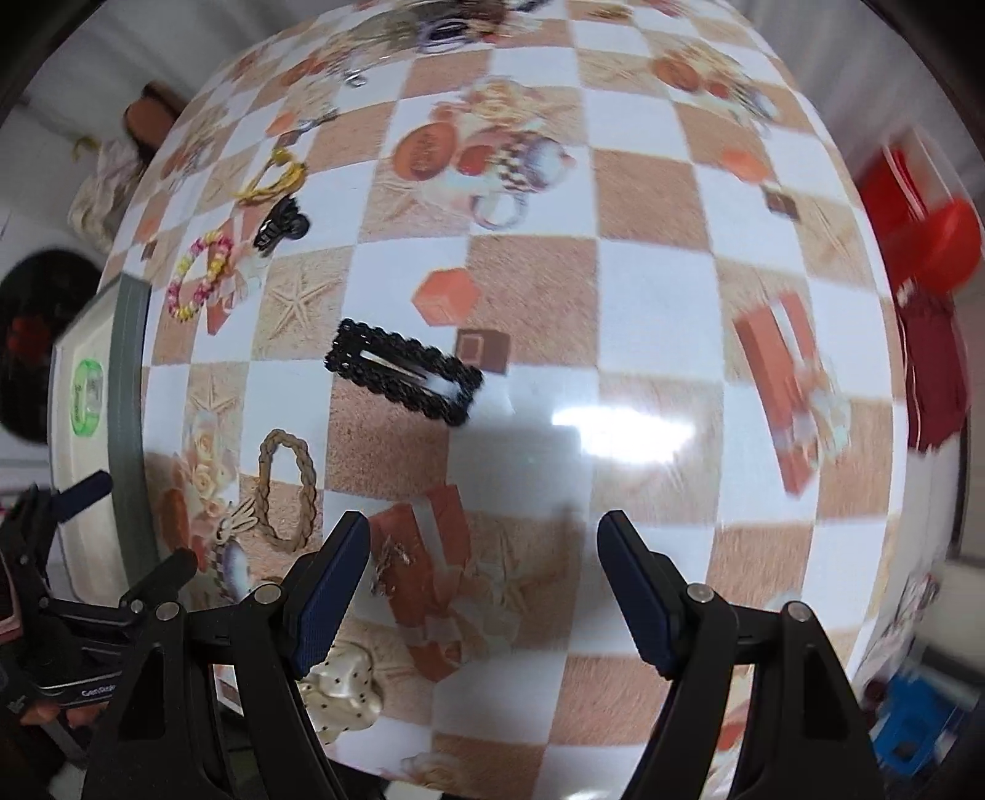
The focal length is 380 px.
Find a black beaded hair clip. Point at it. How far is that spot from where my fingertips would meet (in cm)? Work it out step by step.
Where the fingertips would meet: at (485, 524), depth ≈ 12.9 cm
Black beaded hair clip: at (412, 373), depth ≈ 17.0 cm
Ahead = object depth - fingertip depth = 17.0 - 12.9 = 4.1 cm
Right of the fingertips ≈ -3.3 cm
Down from the fingertips ≈ -5.7 cm
Distance = √(ahead² + right² + down²) = √(4.1² + (-3.3)² + (-5.7)²) = 7.8 cm
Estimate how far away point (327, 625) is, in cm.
7.7
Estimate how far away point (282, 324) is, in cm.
18.7
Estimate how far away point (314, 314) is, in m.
0.184
